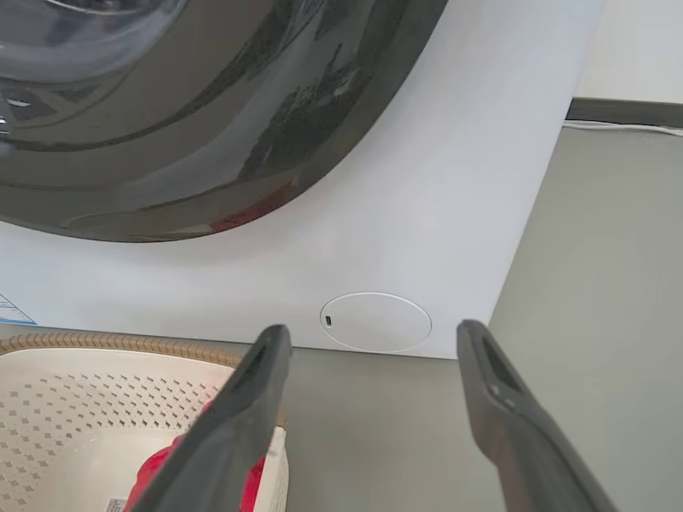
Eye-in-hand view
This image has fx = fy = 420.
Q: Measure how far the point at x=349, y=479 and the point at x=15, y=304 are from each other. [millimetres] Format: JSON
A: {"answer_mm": 382}
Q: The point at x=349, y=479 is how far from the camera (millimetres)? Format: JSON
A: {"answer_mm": 394}
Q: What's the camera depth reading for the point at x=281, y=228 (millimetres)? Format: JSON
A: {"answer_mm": 301}
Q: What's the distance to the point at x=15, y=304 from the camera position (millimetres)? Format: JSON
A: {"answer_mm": 437}
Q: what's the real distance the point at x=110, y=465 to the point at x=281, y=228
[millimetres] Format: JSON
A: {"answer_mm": 325}
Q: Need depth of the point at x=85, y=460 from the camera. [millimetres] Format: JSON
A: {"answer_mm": 430}
